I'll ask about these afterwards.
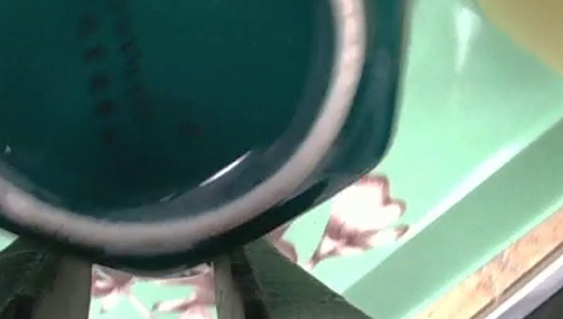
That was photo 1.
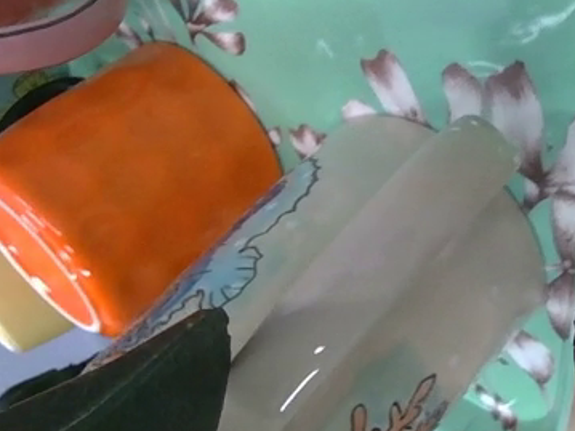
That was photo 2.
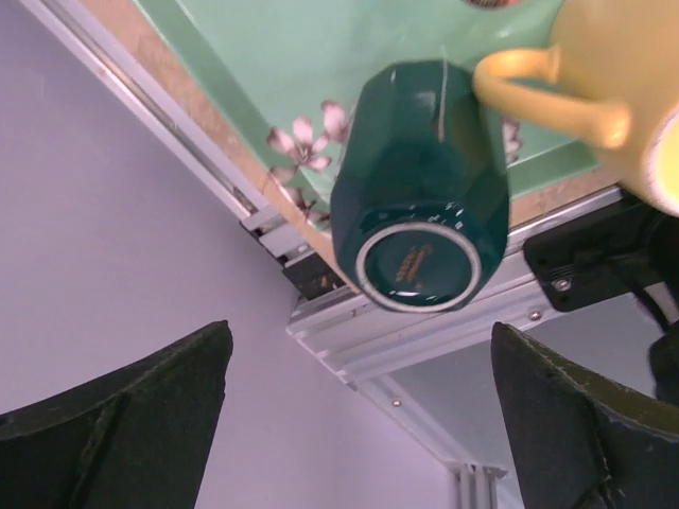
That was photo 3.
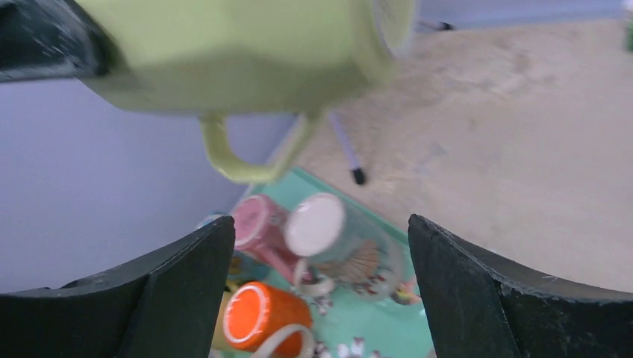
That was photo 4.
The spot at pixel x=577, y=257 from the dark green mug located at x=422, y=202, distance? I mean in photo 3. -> The distance is about 18.2 cm.
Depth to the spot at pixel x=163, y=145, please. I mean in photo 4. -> 63.0 cm.
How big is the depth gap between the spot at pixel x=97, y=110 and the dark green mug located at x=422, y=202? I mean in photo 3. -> Just about 14.3 cm.
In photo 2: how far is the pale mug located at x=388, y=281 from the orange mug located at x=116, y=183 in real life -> I'd say 11.4 cm.
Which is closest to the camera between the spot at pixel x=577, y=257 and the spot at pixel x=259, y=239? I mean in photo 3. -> The spot at pixel x=577, y=257 is closest.
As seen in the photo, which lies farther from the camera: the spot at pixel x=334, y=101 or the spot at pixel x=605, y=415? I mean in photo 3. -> The spot at pixel x=334, y=101 is farther.
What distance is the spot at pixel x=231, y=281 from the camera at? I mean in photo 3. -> Its depth is about 34.6 cm.
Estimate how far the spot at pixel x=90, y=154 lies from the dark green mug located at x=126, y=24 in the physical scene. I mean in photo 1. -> The distance is about 1.8 cm.
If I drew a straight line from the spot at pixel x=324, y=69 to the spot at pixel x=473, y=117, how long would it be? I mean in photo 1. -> It's about 13.0 cm.
